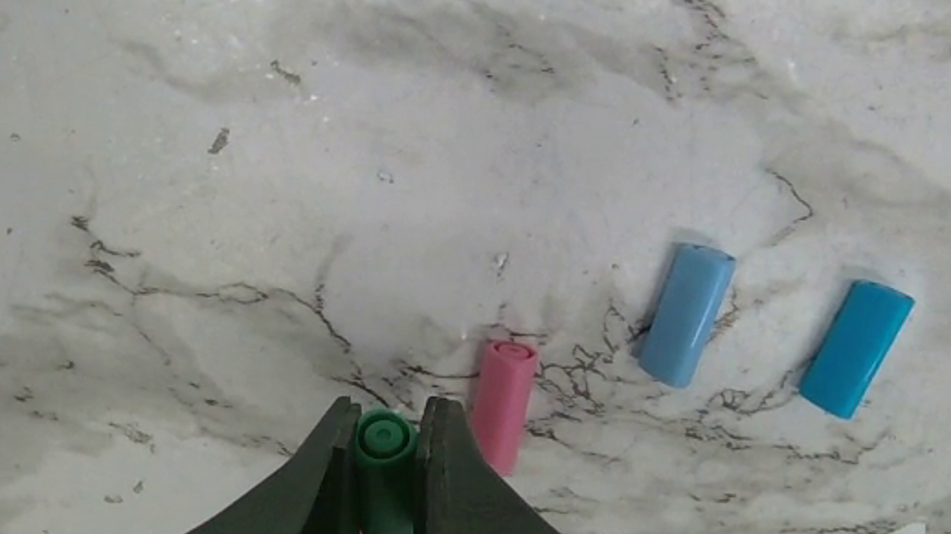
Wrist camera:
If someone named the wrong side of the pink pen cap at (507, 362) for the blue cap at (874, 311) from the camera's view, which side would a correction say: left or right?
right
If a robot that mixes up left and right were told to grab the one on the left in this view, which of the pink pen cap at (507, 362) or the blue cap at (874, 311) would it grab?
the blue cap
